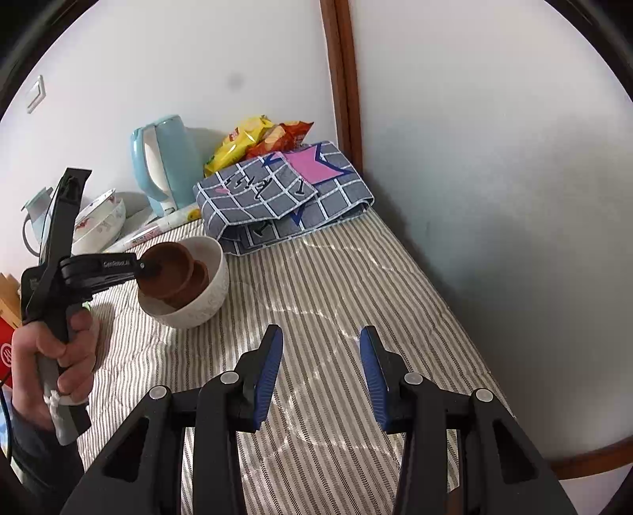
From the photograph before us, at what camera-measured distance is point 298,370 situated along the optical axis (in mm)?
221

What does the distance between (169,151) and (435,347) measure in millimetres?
530

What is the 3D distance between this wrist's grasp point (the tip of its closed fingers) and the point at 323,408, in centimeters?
10.9

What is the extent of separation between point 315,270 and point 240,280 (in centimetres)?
9.9

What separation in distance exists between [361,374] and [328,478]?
4.13 inches

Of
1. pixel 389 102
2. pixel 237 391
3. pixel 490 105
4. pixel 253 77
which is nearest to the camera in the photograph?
pixel 237 391

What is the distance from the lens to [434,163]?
1.142 ft

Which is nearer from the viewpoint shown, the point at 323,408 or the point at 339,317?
the point at 323,408

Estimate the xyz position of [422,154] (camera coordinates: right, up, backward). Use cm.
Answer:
(17.7, 20.3, -36.7)

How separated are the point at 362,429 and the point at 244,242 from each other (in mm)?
281

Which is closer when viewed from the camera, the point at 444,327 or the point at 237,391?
the point at 237,391

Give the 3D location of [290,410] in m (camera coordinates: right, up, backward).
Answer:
(-0.028, -0.128, -0.195)

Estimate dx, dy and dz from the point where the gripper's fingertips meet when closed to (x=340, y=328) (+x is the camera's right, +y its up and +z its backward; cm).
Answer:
(1.9, -2.4, -12.0)

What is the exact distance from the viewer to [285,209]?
353 millimetres

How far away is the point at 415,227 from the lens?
483 millimetres

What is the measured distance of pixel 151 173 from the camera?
0.35 m

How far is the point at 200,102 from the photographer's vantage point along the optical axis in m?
0.42

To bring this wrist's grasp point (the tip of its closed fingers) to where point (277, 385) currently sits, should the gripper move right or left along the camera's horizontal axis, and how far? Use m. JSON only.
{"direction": "left", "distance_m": 0.043}

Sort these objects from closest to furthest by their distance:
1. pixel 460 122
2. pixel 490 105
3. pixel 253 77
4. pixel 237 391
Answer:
pixel 237 391 → pixel 490 105 → pixel 460 122 → pixel 253 77

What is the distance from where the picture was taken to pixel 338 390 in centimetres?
20.6

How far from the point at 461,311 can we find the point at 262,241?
37.2 cm

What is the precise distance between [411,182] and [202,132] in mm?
493

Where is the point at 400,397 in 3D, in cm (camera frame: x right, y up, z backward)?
(2.6, -4.2, -7.0)

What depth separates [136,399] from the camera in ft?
0.64

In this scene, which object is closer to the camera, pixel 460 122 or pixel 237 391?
pixel 237 391

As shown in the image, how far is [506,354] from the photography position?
29.0cm

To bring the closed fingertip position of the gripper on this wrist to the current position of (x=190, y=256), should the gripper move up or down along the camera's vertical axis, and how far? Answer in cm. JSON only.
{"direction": "up", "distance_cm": 5.1}
